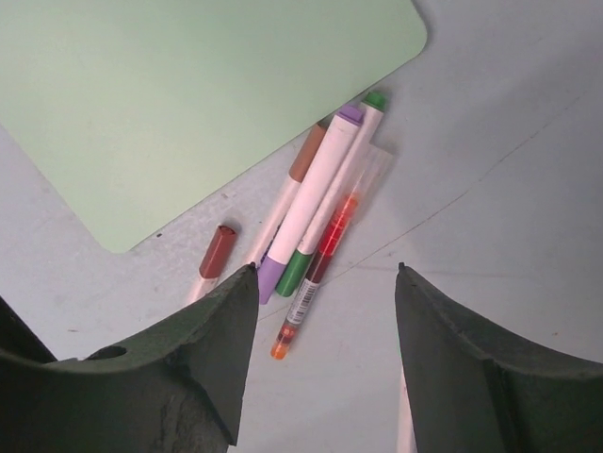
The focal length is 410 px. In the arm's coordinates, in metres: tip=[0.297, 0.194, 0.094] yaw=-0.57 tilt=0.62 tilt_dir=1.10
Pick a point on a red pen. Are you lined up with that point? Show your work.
Red pen: at (364, 179)
Going straight down, the gripper lands at: (336, 220)
Error right in the image ≈ 0.015 m
Error up in the image ≈ 0.023 m
Image right, in the arm's axes = (cos(yaw), sin(yaw)) = (cos(-0.57), sin(-0.57)) = (0.842, -0.540)
Image up, in the arm's axes = (-sin(yaw), cos(yaw)) = (0.540, 0.842)
Move = error right * image right + error up * image up = 0.015 * (0.842, -0.540) + 0.023 * (0.540, 0.842) = (0.025, 0.011) m
New position = tip + move = (0.297, 0.194) + (0.025, 0.011) = (0.322, 0.205) m
Length of the move = sqrt(0.025^2 + 0.011^2) = 0.027 m
Lined up (within 0.02 m)? 0.027 >= 0.02, so no
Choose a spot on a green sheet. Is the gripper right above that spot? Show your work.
Green sheet: at (145, 93)
Going straight down, the gripper lands at: (336, 220)
Error right in the image ≈ -0.102 m
Error up in the image ≈ 0.066 m
Image right, in the arm's axes = (cos(yaw), sin(yaw)) = (cos(-0.57), sin(-0.57)) = (0.842, -0.540)
Image up, in the arm's axes = (-sin(yaw), cos(yaw)) = (0.540, 0.842)
Move = error right * image right + error up * image up = -0.102 * (0.842, -0.540) + 0.066 * (0.540, 0.842) = (-0.050, 0.111) m
New position = tip + move = (0.297, 0.194) + (-0.050, 0.111) = (0.247, 0.305) m
Length of the move = sqrt((-0.050)^2 + 0.111^2) = 0.122 m
Lined up (within 0.02 m)? 0.122 >= 0.02, so no
